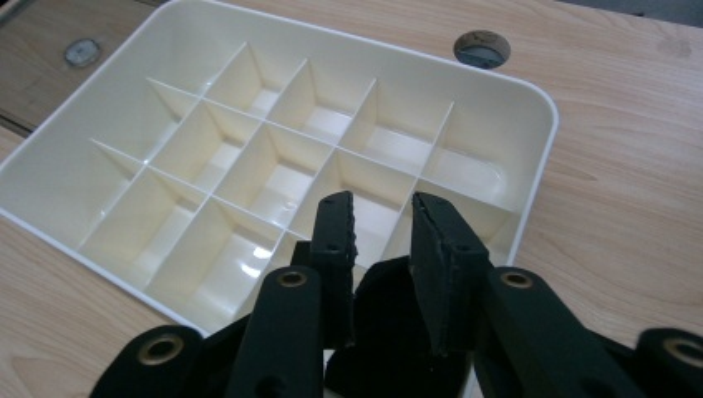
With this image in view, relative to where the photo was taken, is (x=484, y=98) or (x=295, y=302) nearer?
(x=295, y=302)

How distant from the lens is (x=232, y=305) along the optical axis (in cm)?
24.2

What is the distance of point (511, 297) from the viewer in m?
0.065

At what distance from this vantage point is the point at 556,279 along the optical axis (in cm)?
22.9

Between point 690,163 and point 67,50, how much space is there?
57.6cm

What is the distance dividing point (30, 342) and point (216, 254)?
14.0 cm

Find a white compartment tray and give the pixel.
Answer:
(534, 150)

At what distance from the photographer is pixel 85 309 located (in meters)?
0.255

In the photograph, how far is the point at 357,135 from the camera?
10.32 inches

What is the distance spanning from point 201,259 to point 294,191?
8.1cm

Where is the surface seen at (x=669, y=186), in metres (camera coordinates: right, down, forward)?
(0.221, -0.008, 0.248)

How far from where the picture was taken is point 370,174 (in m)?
0.242

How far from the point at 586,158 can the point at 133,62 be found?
1.134 ft

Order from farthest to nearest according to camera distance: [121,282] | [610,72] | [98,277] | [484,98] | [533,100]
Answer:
[610,72], [98,277], [484,98], [533,100], [121,282]

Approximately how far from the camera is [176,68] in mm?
301

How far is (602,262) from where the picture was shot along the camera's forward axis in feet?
0.756

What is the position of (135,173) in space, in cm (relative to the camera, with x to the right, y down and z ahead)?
(-17.0, -2.0, 28.2)
